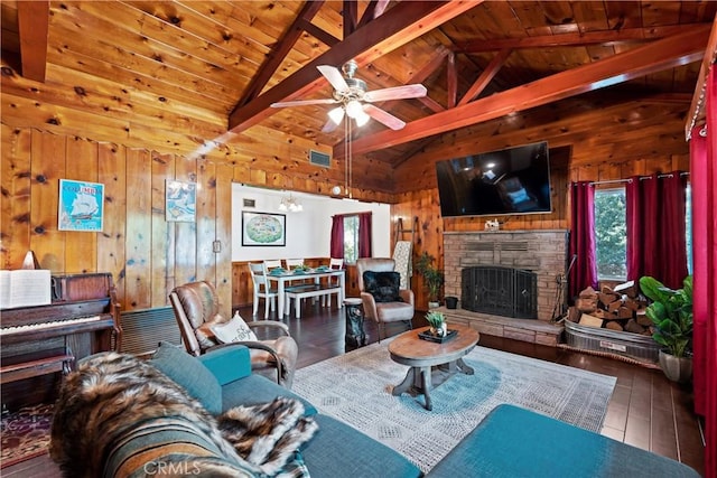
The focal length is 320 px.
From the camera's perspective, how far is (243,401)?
5.74ft

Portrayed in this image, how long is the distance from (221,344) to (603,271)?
476cm

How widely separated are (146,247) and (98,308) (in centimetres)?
89

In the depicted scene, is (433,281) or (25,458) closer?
(25,458)

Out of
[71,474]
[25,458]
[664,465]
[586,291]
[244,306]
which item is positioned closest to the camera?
[71,474]

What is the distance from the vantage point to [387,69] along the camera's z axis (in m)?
4.12

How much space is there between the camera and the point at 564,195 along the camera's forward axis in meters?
4.61

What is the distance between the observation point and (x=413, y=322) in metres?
5.30

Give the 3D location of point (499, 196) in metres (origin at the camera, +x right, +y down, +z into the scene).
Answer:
(2.07, -0.63, 4.75)

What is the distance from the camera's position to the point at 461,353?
8.57ft

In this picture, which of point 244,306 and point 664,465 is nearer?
point 664,465

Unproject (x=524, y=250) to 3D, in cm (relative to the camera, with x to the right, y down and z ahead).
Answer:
(243, 16, 471)

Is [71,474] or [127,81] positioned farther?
[127,81]

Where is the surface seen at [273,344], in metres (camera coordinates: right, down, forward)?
(-0.67, 0.83, 2.55)

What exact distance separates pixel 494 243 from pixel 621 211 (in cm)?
160

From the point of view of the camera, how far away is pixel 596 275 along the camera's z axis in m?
4.30

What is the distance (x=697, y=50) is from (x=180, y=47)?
14.1ft

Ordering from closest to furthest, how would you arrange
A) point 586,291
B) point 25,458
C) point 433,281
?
point 25,458 → point 586,291 → point 433,281

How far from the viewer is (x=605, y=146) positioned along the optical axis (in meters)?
4.25

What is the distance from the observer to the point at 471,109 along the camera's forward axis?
3.74 metres

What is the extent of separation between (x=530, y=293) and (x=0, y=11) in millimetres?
6126

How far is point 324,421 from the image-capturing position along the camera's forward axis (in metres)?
1.61

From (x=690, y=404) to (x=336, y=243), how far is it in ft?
22.5
